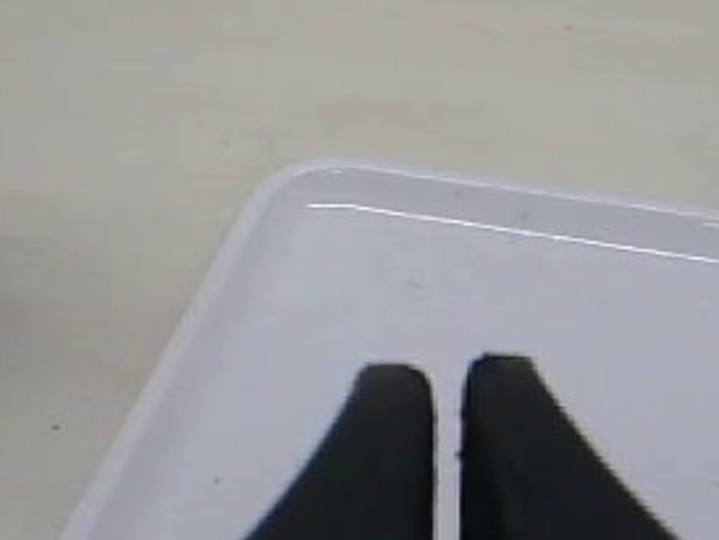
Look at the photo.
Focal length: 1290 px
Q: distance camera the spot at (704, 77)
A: 52.7 centimetres
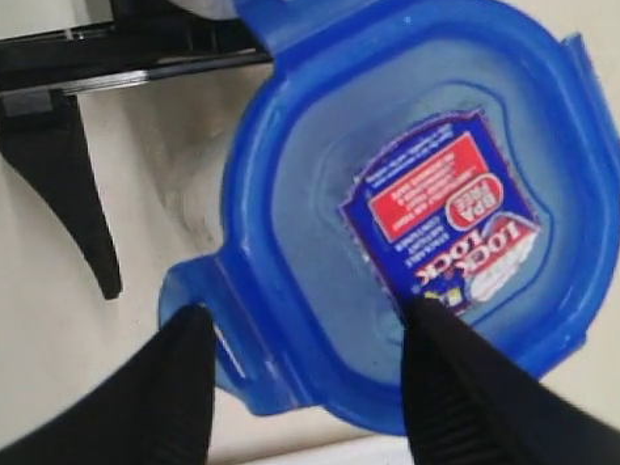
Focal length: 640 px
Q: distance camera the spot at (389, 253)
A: 12.4 centimetres
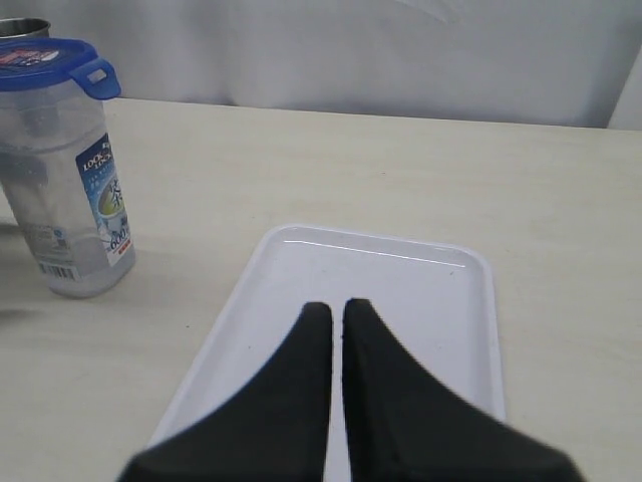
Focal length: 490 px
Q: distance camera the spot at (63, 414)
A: 30.6 centimetres
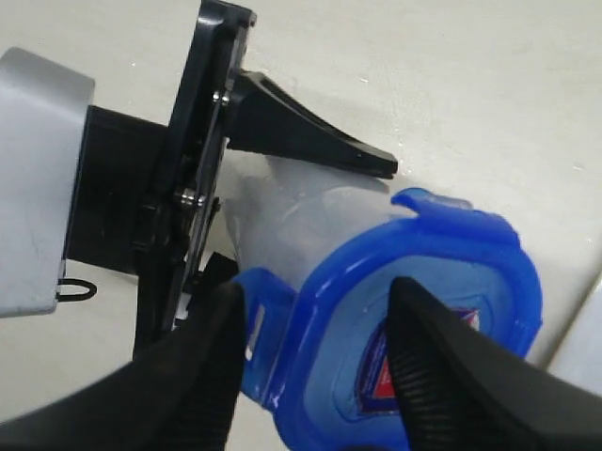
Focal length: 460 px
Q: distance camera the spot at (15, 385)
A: 35.1 centimetres
